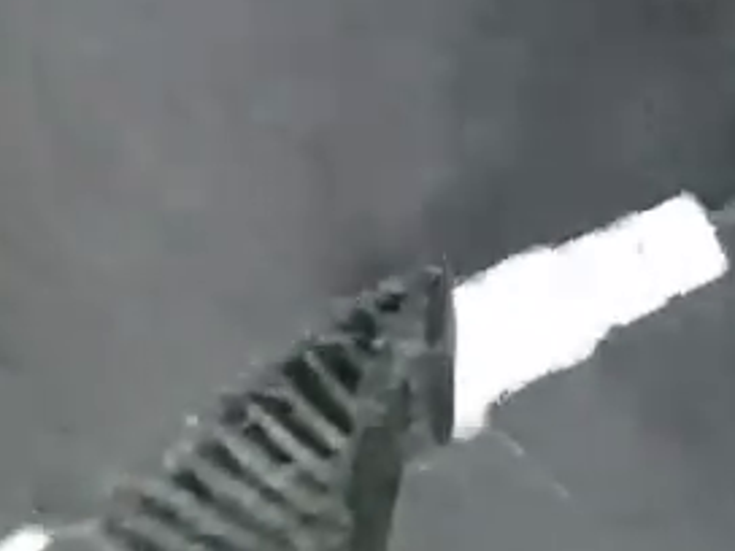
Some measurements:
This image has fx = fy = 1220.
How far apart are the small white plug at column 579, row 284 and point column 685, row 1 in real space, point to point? approximately 3.3 cm
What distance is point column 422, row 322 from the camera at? approximately 11.8 cm
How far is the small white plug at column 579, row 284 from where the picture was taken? approximately 13.1 cm
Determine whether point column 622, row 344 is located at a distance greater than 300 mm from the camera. no
